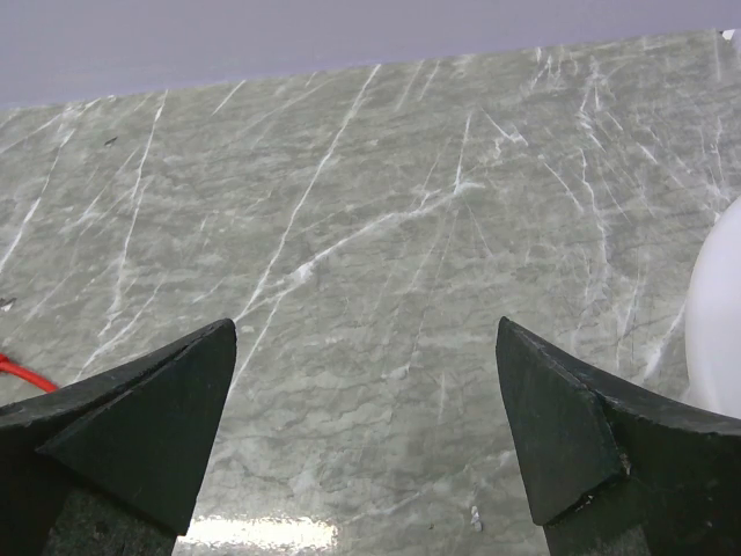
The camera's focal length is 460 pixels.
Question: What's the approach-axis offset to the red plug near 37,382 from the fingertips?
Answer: 5.2 centimetres

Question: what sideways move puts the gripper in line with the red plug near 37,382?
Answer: 21.9 centimetres to the left

